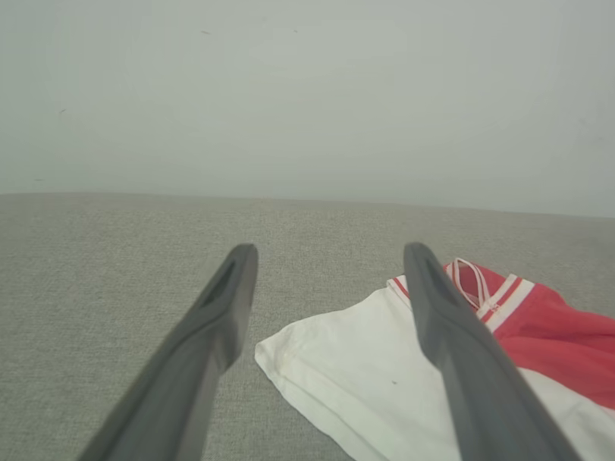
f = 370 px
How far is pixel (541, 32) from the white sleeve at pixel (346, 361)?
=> Around 553 mm
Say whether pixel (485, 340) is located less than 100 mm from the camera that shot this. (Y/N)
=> Y
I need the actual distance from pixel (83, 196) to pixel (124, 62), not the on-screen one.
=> Around 200 mm
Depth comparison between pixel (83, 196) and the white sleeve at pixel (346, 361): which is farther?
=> Pixel (83, 196)
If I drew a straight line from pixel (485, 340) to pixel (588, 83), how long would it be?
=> Around 668 mm
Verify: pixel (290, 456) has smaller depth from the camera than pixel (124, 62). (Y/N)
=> Y
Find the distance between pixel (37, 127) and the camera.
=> Around 555 mm
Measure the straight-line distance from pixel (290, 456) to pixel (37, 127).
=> Around 588 mm
